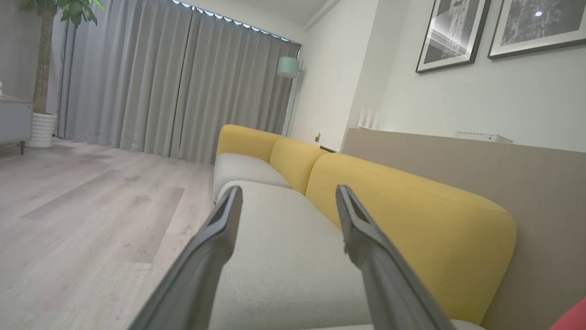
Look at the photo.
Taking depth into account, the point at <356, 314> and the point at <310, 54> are 317.6 cm apart.
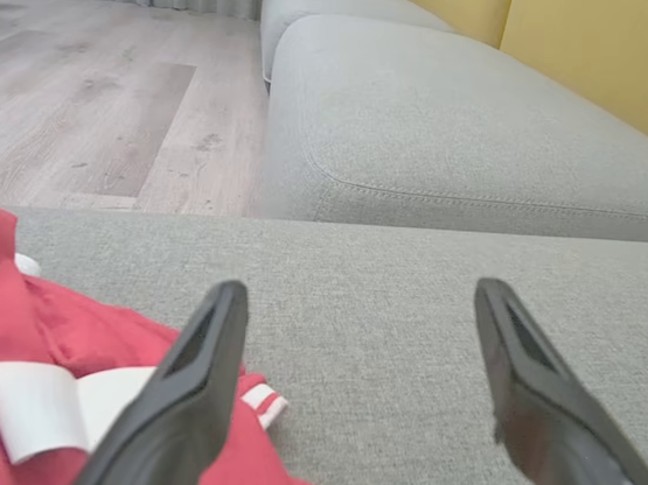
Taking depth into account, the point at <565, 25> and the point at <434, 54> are 37.5 cm apart.
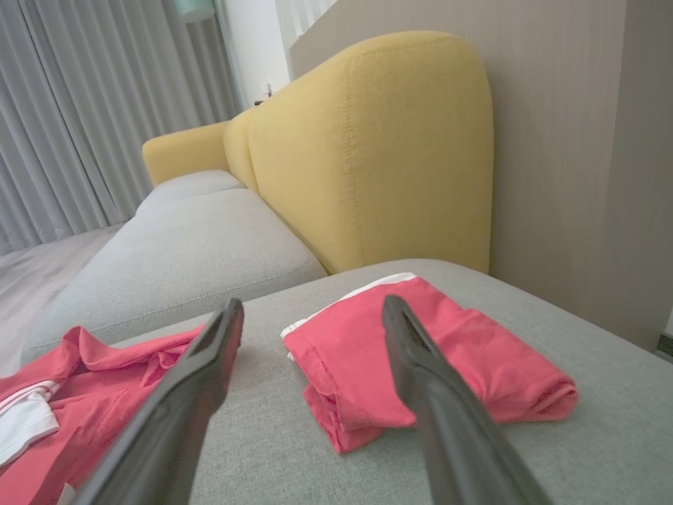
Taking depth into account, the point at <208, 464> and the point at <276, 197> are 100.2 cm apart.
